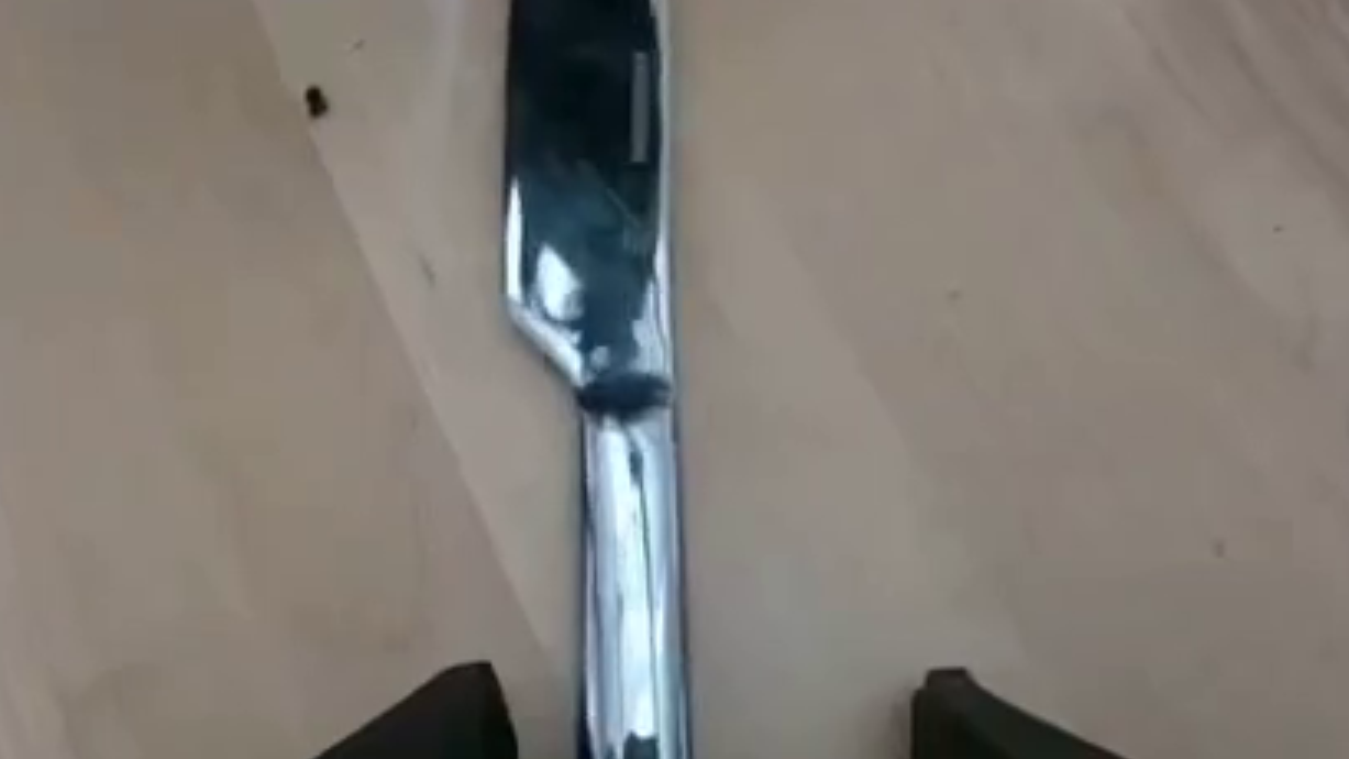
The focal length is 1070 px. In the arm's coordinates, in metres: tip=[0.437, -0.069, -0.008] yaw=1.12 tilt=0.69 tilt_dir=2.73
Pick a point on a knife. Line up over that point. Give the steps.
Knife: pixel (585, 176)
Where the gripper would land: (707, 705)
Error right in the picture: about -0.013 m
Error up in the picture: about 0.056 m
Picture right, in the arm's axes = (cos(yaw), sin(yaw)) = (cos(1.12), sin(1.12)) = (0.436, 0.900)
Picture up, in the arm's axes = (-sin(yaw), cos(yaw)) = (-0.900, 0.436)
Move = error right * picture right + error up * picture up = -0.013 * (0.436, 0.900) + 0.056 * (-0.900, 0.436) = (-0.056, 0.013) m
Target = tip + move = (0.437, -0.069) + (-0.056, 0.013) = (0.381, -0.056) m
Length of the move = sqrt((-0.056)^2 + 0.013^2) = 0.057 m
Lined up to begin with (within 0.02 m)? 0.057 >= 0.02, so no
